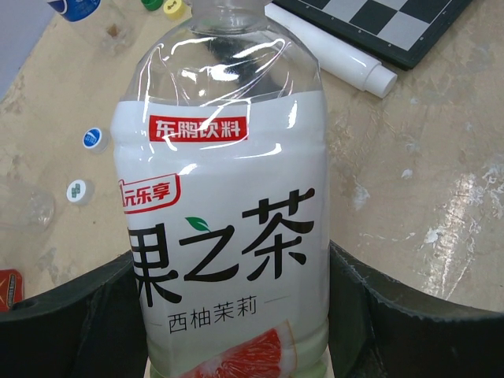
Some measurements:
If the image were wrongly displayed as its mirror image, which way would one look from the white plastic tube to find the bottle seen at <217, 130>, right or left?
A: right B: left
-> A
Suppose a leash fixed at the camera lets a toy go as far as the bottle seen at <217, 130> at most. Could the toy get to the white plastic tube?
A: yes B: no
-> B
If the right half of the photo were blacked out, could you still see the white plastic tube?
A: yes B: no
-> B
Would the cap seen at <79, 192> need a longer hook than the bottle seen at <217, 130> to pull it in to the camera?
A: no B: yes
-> B
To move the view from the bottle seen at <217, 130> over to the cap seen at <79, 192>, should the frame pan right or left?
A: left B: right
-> A
